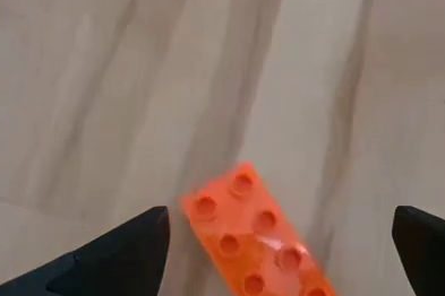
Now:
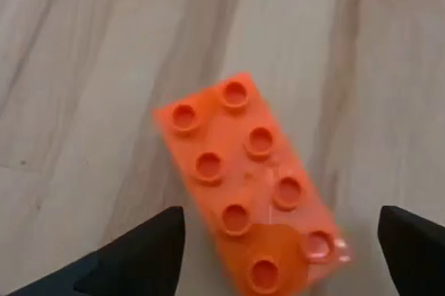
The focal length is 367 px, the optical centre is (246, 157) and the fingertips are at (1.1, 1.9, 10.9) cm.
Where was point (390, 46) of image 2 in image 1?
[379, 129]
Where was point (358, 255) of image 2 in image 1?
out of view
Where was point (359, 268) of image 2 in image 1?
out of view
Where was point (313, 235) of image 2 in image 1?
[311, 292]
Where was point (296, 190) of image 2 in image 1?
[296, 258]
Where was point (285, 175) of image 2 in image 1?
[287, 248]
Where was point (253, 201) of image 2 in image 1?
[262, 270]
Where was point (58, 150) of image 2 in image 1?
[108, 206]
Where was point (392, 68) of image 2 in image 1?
[379, 148]
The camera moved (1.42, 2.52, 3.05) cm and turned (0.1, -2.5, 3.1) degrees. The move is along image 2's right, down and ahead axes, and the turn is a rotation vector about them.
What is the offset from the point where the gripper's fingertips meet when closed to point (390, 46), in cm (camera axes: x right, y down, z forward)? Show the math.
In image 1: (379, 129)
Lens distortion: small
Corrected for the turn = (379, 129) rotated by (-0.1, 2.5, -3.1) degrees = (396, 121)
Parallax in y = 121 - 46 = 75 px
Pixels from centre = 121 - 157 = -36 px
Depth = (focal length * move down - pixels from centre * move ahead) / parallax = (367 * 2.52 - (-36) * 3.05) / 75 = (924.84 - (-109.8)) / 75 = 1034.64 / 75 = 13.8 cm
Right of the camera = (x - centre x) * depth / focal length = (390 - 246) * 13.8 / 367 = 5.4 cm
Down from the camera = (y - centre y) * depth / focal length = (46 - 157) * 13.8 / 367 = -4.2 cm
From the fingertips = (right, down, depth) - fingertips = (5.4, -4.2, 13.8) - (1.1, 1.9, 10.9) = (4.3, -6.1, 2.9) cm
Between the fingers? no
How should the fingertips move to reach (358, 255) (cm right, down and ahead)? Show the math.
In image 1: out of view, so can't triangulate
Depth ≈ 11.2 cm
Right of the camera = (x - centre x) * depth / focal length = (358 - 246) * 11.2 / 367 = 3.4 cm
Down from the camera = (y - centre y) * depth / focal length = (255 - 157) * 11.2 / 367 = 3.0 cm
From the fingertips = (right, down, depth) - fingertips = (3.4, 3.0, 11.2) - (1.1, 1.9, 10.9) = (2.3, 1.1, 0.3) cm
Between the fingers? maybe
